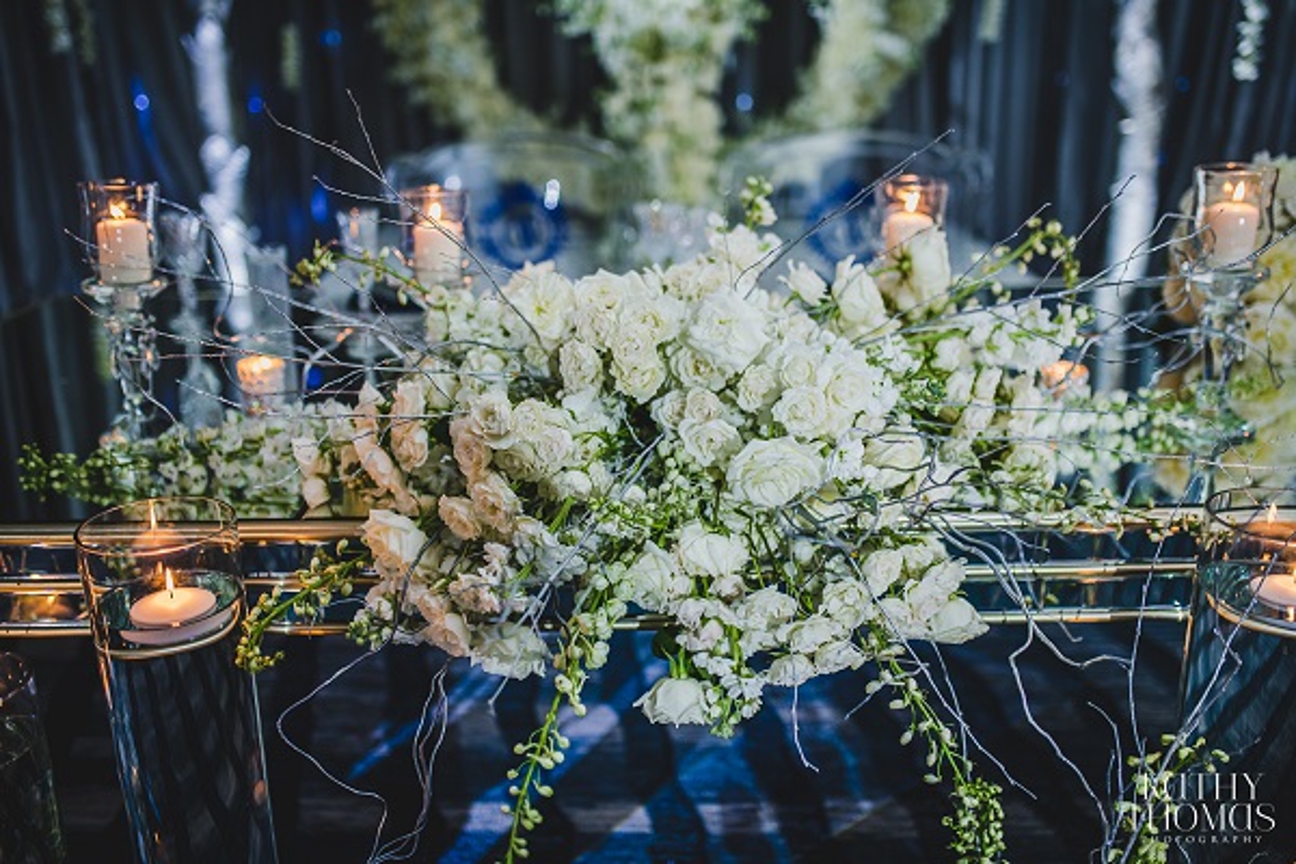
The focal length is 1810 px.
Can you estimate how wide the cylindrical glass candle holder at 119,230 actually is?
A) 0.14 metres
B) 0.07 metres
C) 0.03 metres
B)

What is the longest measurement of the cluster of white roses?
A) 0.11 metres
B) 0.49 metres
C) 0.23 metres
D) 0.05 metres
B)

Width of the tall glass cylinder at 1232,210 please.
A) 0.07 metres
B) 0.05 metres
A)

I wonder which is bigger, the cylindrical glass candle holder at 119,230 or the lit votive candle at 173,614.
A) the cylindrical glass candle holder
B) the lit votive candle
A)

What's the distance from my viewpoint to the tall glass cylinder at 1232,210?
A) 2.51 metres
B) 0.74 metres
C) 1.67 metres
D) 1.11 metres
C)

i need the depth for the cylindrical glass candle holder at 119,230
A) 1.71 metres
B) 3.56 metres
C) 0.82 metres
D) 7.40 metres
A)

